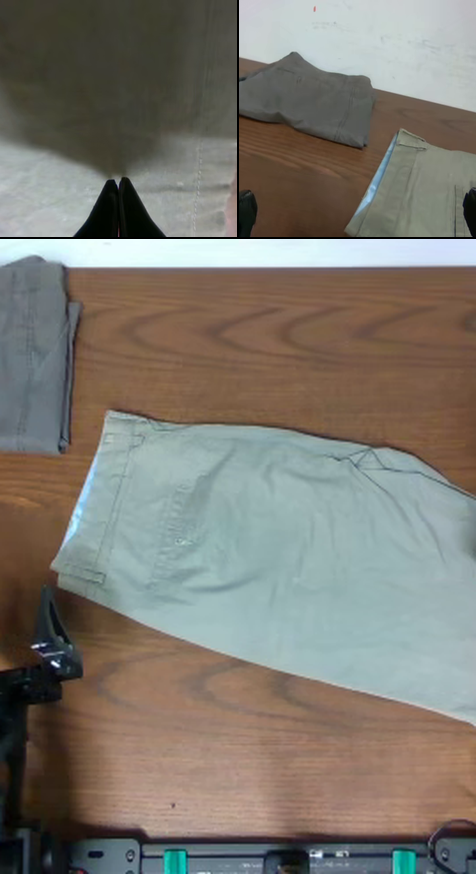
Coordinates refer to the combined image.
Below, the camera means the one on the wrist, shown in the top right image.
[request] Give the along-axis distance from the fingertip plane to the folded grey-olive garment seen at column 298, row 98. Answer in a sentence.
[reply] It's 13in.
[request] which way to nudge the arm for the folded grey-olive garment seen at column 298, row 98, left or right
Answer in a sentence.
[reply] It's left for the folded grey-olive garment seen at column 298, row 98.
